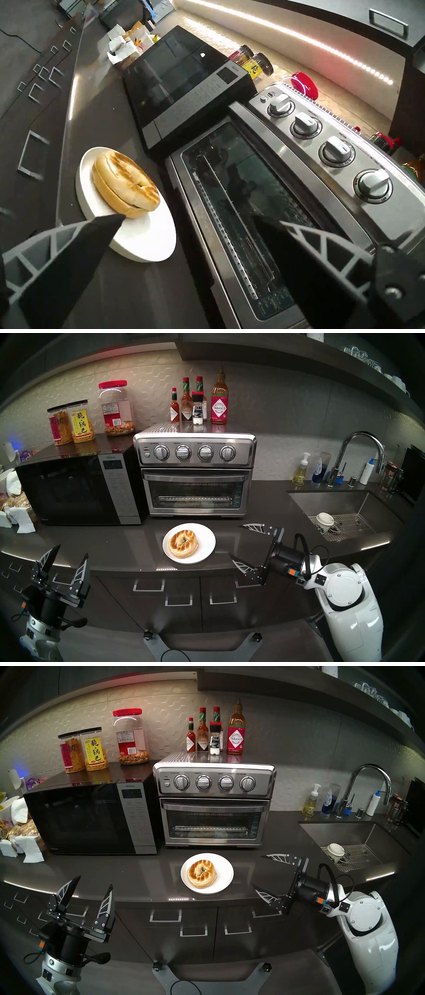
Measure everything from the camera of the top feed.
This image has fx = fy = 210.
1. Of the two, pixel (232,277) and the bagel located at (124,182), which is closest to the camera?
the bagel located at (124,182)
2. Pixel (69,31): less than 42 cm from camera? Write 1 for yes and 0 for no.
0
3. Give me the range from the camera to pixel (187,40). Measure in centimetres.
approx. 65.6 cm
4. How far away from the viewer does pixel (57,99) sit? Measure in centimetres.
approx. 39.8 cm
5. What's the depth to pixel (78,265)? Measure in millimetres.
approx. 74 mm
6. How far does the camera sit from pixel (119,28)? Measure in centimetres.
approx. 114.7 cm
